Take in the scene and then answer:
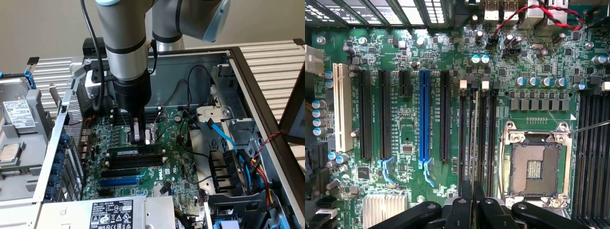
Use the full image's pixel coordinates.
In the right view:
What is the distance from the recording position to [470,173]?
19.9 centimetres

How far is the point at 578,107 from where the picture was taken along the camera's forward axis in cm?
19.5

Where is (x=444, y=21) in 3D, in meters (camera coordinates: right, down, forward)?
(-0.011, -0.088, 0.171)

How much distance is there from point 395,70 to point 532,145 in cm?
16.2

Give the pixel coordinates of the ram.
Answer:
(473,143)

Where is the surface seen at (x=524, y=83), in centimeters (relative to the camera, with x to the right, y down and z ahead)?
(7.0, -3.4, 19.3)

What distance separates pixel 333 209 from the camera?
0.666 ft

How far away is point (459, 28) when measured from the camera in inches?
7.45

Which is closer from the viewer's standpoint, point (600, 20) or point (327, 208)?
point (600, 20)

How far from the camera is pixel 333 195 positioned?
0.203 meters

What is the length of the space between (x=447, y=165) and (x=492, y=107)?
0.078 metres

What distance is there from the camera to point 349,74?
181 mm

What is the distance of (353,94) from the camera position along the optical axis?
7.62 inches

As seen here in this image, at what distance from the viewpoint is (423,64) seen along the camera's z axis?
0.628 ft

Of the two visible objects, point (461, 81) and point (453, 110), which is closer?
point (461, 81)

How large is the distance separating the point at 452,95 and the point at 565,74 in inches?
4.63

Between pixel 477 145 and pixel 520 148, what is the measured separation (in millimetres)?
45
